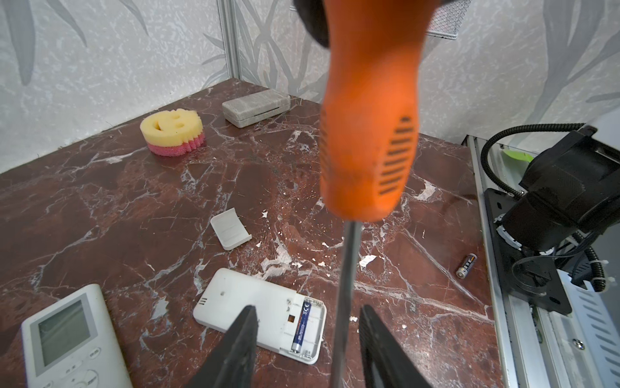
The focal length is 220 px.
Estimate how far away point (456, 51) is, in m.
0.48
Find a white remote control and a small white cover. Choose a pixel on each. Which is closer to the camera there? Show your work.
White remote control: at (72, 349), depth ≈ 18.6 cm
Small white cover: at (231, 232), depth ≈ 29.2 cm
Depths: 18.6 < 29.2
Closer to the camera: white remote control
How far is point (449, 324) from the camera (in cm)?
24.2
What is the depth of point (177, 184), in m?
0.36
